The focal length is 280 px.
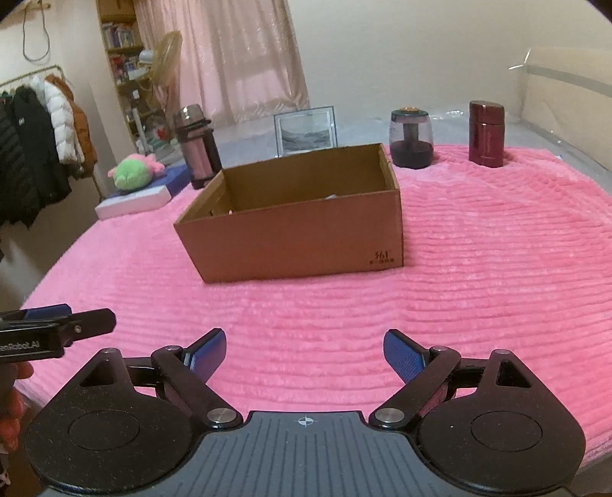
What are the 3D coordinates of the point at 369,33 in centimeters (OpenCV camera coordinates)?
(32.0, -114.3, 104.8)

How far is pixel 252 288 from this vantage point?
17.47 inches

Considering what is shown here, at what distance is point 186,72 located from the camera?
1.865m

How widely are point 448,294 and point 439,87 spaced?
1345 millimetres

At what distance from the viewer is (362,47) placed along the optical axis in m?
1.107

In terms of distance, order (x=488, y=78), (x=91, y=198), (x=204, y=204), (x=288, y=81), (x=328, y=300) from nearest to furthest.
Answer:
(x=328, y=300) → (x=204, y=204) → (x=488, y=78) → (x=91, y=198) → (x=288, y=81)

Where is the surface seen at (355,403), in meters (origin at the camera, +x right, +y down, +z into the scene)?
(0.052, 0.143, 0.268)

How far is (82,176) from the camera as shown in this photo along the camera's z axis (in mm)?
1170

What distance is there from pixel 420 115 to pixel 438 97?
0.840 m

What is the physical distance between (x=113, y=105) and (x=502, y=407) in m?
2.415

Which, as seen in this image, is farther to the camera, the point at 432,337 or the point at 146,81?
the point at 146,81

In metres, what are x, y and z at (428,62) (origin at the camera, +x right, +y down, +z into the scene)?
(0.631, -1.021, 1.087)

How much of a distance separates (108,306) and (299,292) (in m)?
0.399

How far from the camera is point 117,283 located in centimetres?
53.9

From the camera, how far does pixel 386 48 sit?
3.565 ft

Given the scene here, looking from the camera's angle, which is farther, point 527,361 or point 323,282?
point 323,282

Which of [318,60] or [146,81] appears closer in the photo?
[318,60]

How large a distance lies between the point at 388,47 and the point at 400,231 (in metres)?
1.288

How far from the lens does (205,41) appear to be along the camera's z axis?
1684mm

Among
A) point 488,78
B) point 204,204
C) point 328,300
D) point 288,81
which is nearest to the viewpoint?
point 328,300

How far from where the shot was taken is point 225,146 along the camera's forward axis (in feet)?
4.671

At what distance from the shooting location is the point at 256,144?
1.257 m

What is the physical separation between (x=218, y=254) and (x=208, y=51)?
7.327ft
